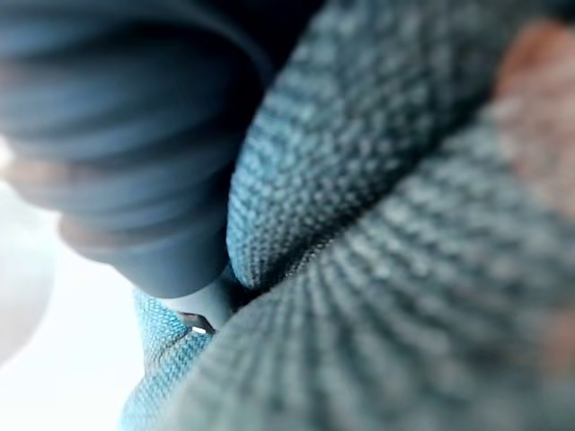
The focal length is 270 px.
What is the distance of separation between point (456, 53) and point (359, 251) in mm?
36

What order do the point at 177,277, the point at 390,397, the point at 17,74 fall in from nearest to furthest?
the point at 17,74
the point at 390,397
the point at 177,277

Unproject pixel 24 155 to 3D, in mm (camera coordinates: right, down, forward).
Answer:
(-47, -13, 49)

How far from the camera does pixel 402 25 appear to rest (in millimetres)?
31

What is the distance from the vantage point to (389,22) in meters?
0.031

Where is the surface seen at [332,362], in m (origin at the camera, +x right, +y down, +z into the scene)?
(0.013, 0.033, 0.067)

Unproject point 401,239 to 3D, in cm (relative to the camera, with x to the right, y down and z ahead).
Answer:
(2.5, 0.2, 5.7)

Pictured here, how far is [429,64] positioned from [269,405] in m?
0.077

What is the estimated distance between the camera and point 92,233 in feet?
0.222

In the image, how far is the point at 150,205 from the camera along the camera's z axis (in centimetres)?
7.3

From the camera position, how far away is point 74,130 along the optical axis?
0.152 ft

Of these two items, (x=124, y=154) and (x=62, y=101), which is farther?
(x=124, y=154)

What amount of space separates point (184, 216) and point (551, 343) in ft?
0.263

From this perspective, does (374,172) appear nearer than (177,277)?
Yes

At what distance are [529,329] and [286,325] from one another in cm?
4.4

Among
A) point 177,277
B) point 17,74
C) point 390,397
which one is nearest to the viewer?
point 17,74

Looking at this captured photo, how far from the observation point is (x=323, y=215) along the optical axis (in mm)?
73

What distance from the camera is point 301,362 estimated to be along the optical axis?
0.210 ft

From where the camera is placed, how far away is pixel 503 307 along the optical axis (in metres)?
0.045

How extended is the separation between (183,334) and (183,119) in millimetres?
65

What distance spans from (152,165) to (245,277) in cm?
4.1

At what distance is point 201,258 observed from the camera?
82 millimetres

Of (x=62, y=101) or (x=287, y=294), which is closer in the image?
(x=62, y=101)
